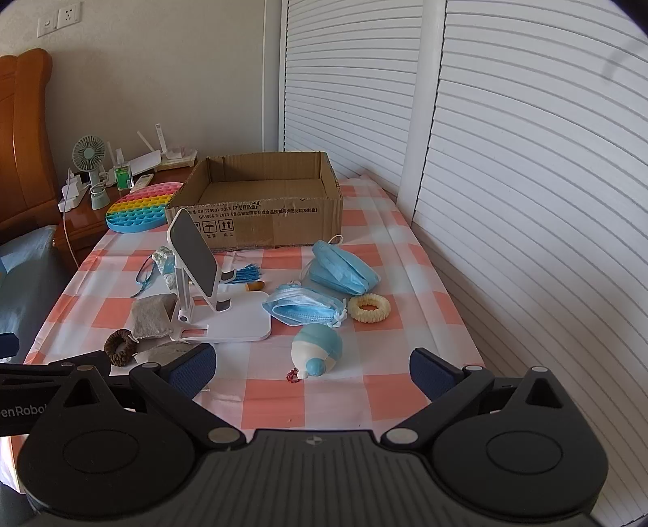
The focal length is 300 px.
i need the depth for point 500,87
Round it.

29 cm

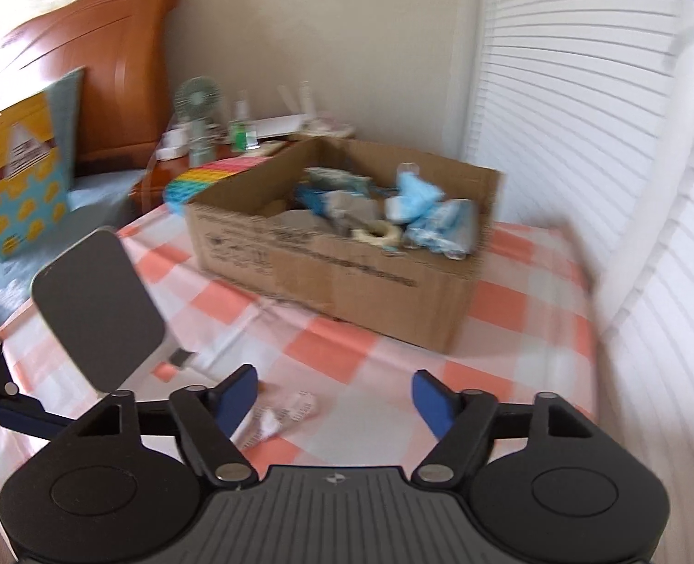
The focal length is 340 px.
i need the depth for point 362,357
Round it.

25 cm

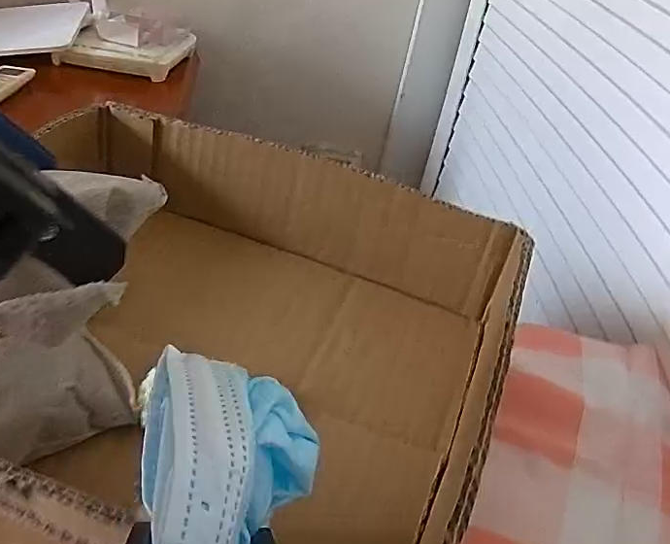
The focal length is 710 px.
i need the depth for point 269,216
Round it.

41 cm

